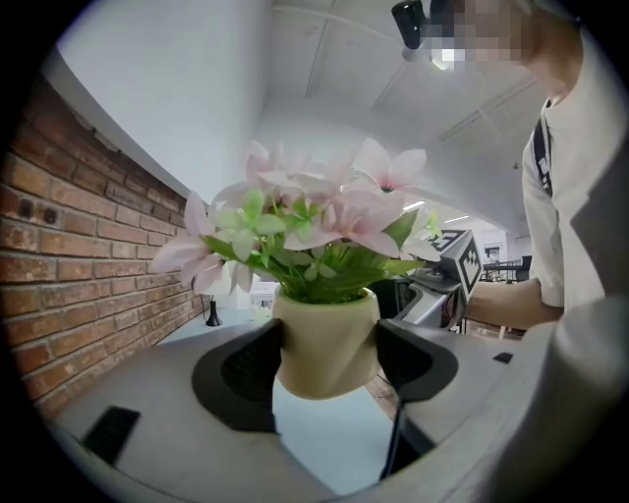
Point to a pot, then give the depth in mm.
[326, 340], 90 millimeters

